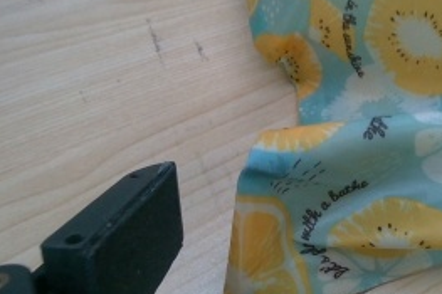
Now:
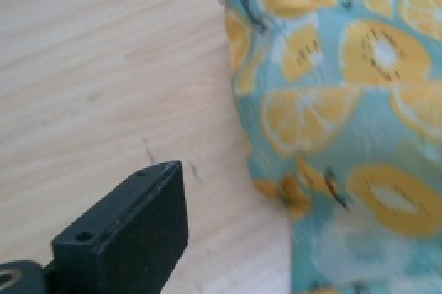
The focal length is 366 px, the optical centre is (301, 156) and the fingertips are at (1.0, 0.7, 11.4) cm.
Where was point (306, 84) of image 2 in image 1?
out of view
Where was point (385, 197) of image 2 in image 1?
[410, 37]
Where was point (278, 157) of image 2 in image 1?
out of view
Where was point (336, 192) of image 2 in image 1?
[353, 47]
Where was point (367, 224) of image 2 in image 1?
[383, 89]
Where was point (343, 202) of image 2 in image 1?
[359, 65]
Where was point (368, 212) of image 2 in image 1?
[386, 72]
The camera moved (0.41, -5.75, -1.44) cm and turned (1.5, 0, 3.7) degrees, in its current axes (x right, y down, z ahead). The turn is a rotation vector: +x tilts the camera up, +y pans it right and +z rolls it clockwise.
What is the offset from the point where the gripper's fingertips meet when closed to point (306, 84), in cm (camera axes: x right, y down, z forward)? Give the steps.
In image 1: out of view, so can't triangulate
Depth ≈ 17.1 cm
Right of the camera = (x − centre x) × depth ÷ focal length = (306 − 301) × 17.1 ÷ 366 = 0.2 cm
Down from the camera = (y − centre y) × depth ÷ focal length = (84 − 156) × 17.1 ÷ 366 = -3.4 cm
From the fingertips = (right, down, depth) − fingertips = (0.2, -3.4, 17.1) − (1.0, 0.7, 11.4) = (-0.8, -4.1, 5.7) cm
Between the fingers? no
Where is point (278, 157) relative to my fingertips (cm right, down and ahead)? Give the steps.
In image 1: out of view, so can't triangulate
Depth ≈ 17.6 cm
Right of the camera = (x − centre x) × depth ÷ focal length = (278 − 301) × 17.6 ÷ 366 = -1.1 cm
Down from the camera = (y − centre y) × depth ÷ focal length = (157 − 156) × 17.6 ÷ 366 = 0.0 cm
From the fingertips = (right, down, depth) − fingertips = (-1.1, 0.0, 17.6) − (1.0, 0.7, 11.4) = (-2.1, -0.7, 6.2) cm
Between the fingers? no
